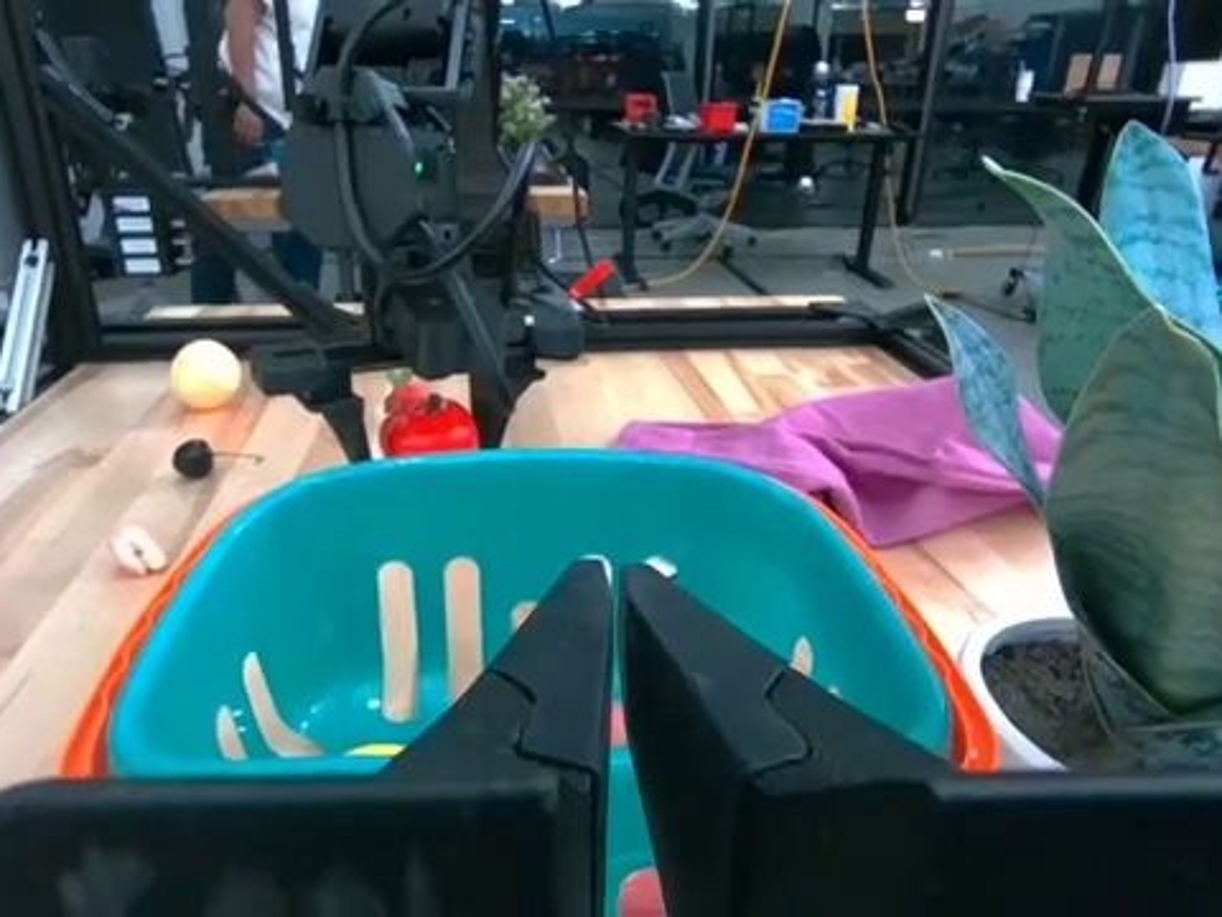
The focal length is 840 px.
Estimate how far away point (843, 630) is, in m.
0.277
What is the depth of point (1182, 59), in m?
3.402
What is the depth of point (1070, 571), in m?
0.206
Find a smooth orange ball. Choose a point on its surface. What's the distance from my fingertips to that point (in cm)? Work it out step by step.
Where the fingertips would meet: pixel (632, 600), depth ≈ 10.9 cm
Smooth orange ball: pixel (204, 378), depth ≈ 62.0 cm
Forward = object depth − fingertip depth = 62.0 − 10.9 = 51.1 cm
Right of the fingertips ≈ -26.9 cm
Down from the fingertips ≈ -7.8 cm
Total distance = √(forward² + right² + down²) = √(51.1² + (-26.9)² + (-7.8)²) = 58.3 cm
